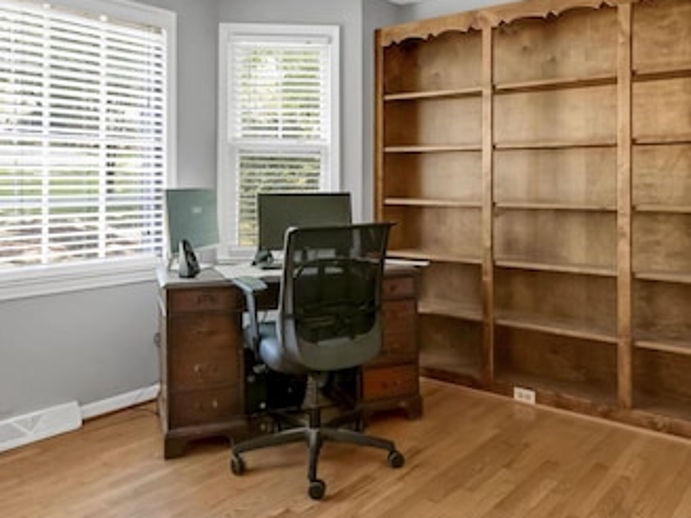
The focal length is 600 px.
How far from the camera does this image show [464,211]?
392 cm

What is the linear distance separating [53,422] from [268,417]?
3.42 ft

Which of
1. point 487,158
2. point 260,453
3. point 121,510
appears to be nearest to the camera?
point 121,510

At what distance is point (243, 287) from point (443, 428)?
1.26 m

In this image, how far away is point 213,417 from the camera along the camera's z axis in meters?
2.94

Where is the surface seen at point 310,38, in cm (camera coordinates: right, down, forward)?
(-22, -142, 370)

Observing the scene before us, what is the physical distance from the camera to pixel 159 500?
2497 mm

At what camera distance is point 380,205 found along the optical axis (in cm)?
391

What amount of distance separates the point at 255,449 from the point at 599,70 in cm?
267

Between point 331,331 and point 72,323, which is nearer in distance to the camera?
point 331,331

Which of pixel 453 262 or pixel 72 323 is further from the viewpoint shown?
pixel 453 262

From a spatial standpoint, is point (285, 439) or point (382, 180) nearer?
point (285, 439)

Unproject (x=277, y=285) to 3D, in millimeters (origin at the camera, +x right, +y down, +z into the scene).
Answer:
(-327, 114, 2953)

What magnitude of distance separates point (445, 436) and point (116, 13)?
2.81m

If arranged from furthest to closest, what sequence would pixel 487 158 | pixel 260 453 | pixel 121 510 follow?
pixel 487 158 > pixel 260 453 > pixel 121 510

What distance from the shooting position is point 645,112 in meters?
3.10

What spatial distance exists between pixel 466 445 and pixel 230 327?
1.25 metres

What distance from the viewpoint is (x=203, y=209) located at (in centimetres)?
330

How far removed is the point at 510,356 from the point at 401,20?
93.7 inches

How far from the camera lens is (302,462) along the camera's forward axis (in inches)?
109

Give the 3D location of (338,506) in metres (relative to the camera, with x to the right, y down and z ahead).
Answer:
(-0.02, 0.93, 2.40)

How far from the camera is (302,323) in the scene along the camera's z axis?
2.53 meters

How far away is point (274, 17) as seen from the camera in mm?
3656
